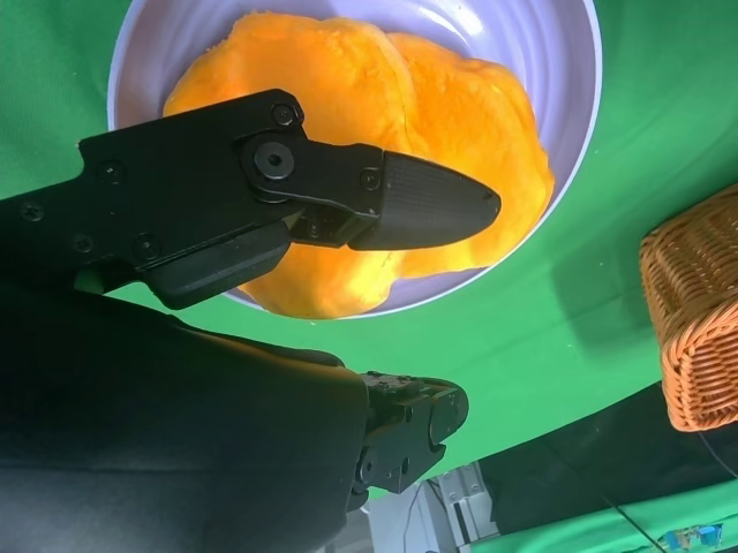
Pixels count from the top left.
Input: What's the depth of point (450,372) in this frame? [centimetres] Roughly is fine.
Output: 36
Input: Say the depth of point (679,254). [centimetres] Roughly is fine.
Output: 26
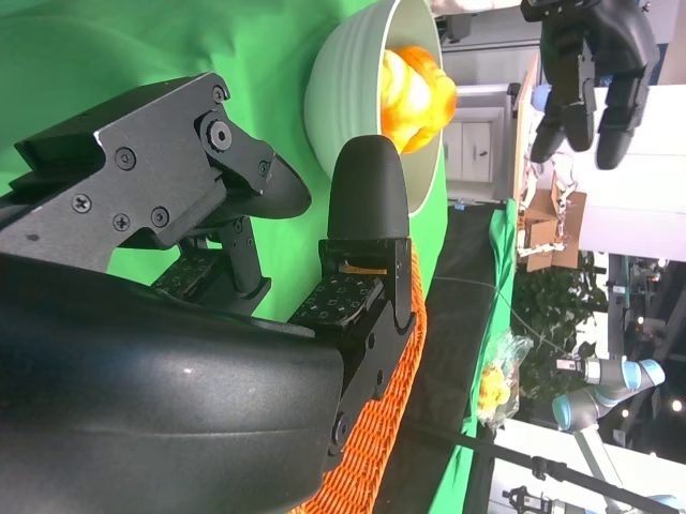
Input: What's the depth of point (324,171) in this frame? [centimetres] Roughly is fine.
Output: 43
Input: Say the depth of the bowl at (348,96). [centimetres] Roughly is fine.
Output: 32
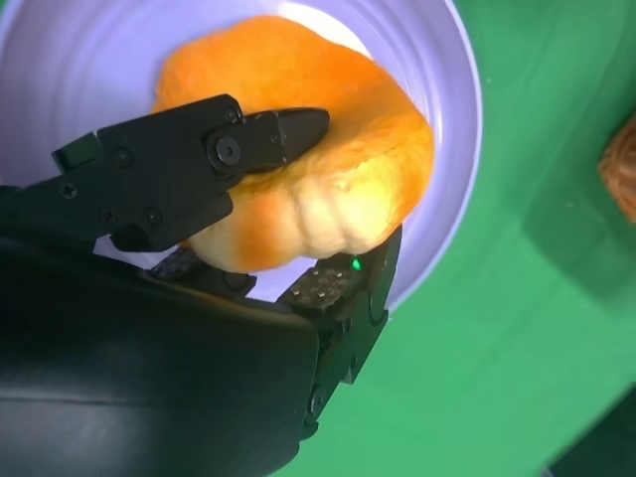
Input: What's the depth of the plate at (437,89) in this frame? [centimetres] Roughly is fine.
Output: 17
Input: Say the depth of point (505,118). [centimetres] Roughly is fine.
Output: 21
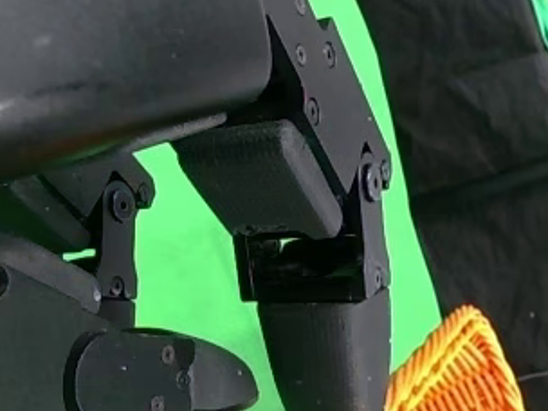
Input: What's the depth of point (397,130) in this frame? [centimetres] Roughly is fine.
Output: 85
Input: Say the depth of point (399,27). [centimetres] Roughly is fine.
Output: 83
